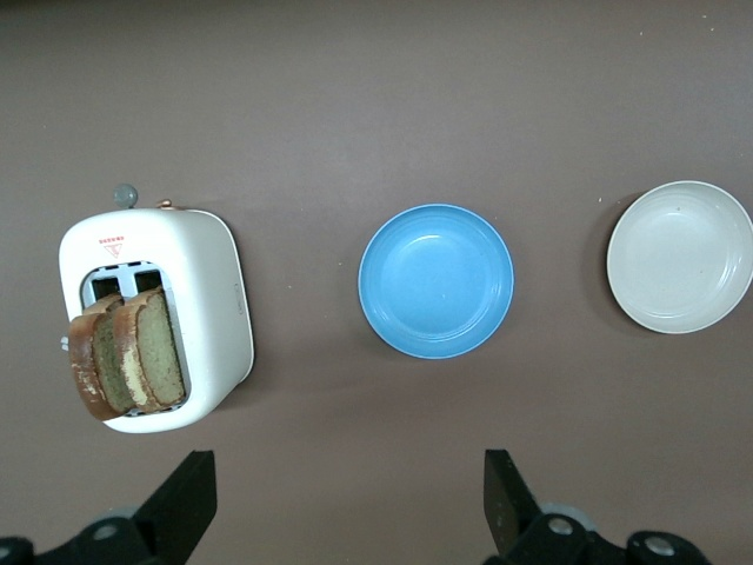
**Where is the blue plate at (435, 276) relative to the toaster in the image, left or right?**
right

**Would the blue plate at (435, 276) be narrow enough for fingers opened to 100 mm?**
no

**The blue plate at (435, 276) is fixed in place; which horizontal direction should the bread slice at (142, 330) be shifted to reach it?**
right

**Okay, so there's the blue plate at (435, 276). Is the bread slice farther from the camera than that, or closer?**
closer

